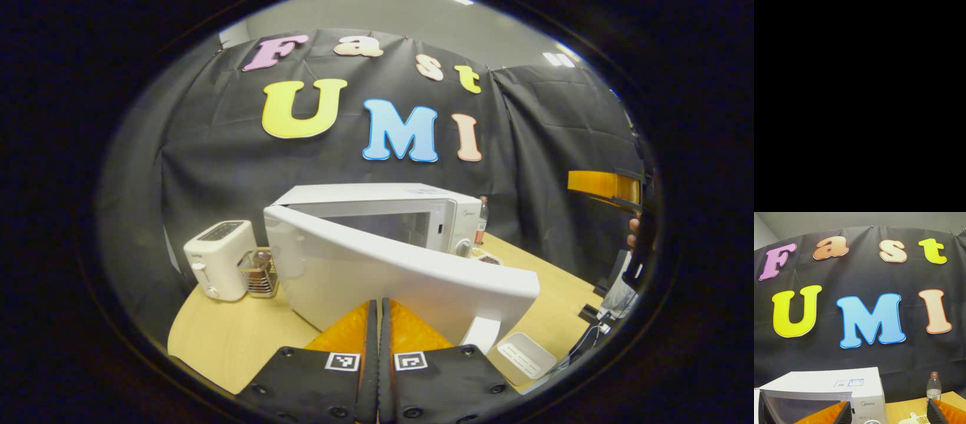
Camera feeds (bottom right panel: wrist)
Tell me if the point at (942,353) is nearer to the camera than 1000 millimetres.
yes

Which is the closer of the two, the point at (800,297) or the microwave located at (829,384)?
The microwave located at (829,384), by the look of it.

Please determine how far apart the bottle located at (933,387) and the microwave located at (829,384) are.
Approximately 392 millimetres.

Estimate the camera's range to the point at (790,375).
The point at (790,375) sits about 543 millimetres away.

